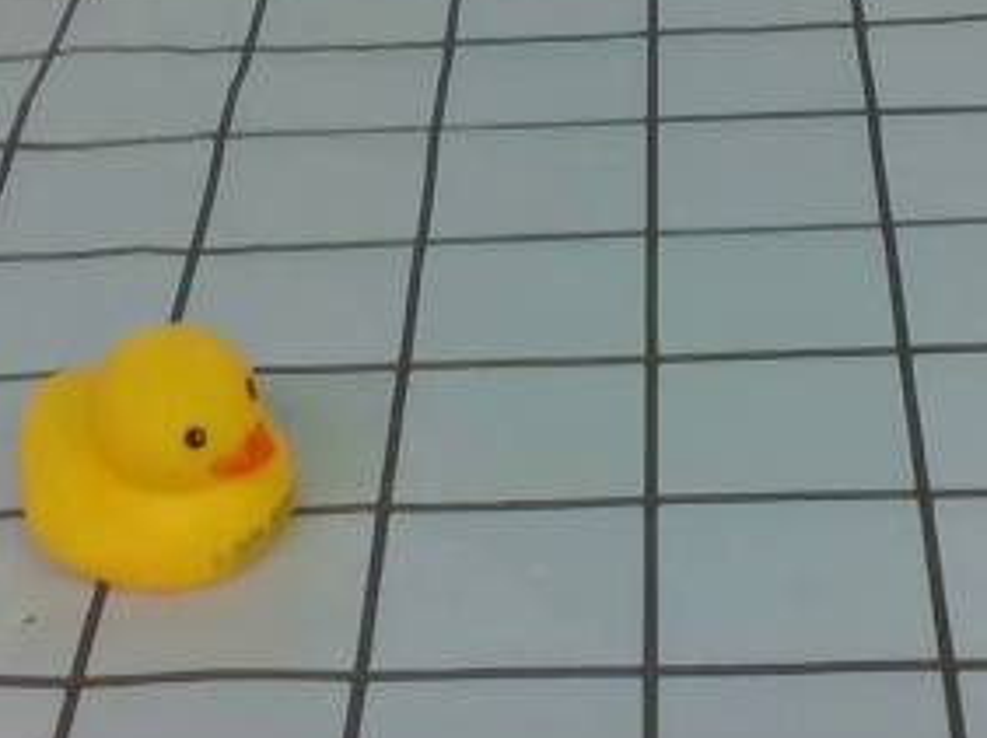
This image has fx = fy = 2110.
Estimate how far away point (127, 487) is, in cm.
33.2
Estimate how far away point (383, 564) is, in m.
0.345
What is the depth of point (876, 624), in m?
0.331
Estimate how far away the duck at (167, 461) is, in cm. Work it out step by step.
Physical span ≈ 4.3 cm
Edge pixels: (30, 530), (268, 411)
Apparent span = √((268 - 30)² + (530 - 411)²) = 266 px
Distance from the camera = focal length · physical span / apparent span = 2110 · 4.3 / 266 = 34.1 cm
